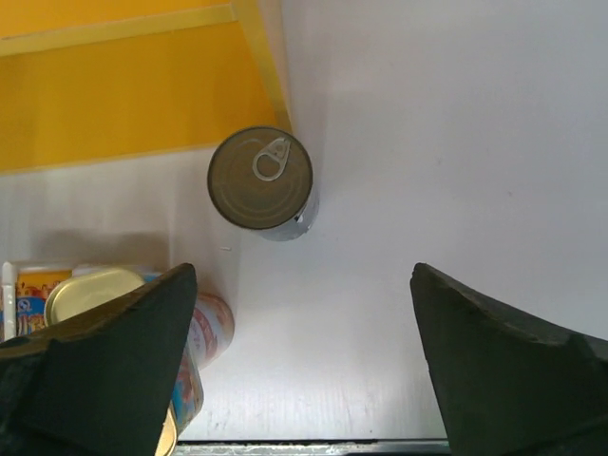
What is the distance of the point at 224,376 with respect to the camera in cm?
34.8

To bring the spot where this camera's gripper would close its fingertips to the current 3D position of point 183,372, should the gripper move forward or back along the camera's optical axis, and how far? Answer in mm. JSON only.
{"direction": "forward", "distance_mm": 57}

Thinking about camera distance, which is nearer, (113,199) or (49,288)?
(49,288)

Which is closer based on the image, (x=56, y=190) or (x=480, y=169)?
(x=480, y=169)

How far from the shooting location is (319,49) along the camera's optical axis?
37.9 cm

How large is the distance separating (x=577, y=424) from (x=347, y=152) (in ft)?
1.05

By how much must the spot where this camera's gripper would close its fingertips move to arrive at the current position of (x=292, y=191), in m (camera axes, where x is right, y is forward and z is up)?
(-0.008, 0.106, 0.042)

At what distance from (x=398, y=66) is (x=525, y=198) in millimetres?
178

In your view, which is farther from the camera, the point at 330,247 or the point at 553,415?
the point at 330,247

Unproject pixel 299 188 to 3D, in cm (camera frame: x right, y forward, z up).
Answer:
(-0.5, 25.5, 2.7)

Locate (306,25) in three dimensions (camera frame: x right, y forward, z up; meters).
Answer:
(-0.001, 0.383, 0.211)

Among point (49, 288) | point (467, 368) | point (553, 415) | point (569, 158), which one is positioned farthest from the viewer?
point (569, 158)

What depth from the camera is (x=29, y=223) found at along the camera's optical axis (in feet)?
1.25

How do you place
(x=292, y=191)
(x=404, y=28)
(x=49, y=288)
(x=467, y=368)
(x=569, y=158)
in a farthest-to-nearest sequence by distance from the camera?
(x=404, y=28) → (x=569, y=158) → (x=49, y=288) → (x=292, y=191) → (x=467, y=368)

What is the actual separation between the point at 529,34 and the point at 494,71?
5.3 centimetres

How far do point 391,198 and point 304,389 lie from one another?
19.8 centimetres

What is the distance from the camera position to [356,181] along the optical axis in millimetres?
361

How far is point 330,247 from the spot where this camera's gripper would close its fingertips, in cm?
20.7

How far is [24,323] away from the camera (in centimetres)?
30.0

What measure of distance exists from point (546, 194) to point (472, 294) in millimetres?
304

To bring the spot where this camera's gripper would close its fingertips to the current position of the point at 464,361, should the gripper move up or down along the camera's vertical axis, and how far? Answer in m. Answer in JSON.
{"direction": "down", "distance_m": 0.019}

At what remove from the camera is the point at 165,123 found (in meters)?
0.37

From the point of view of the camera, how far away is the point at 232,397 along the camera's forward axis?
1.134ft

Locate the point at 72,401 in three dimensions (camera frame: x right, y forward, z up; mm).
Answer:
(-45, 71, -34)

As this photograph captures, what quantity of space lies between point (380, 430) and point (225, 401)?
0.14 m

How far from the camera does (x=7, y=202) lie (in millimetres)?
384

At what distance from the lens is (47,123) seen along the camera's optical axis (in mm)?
379
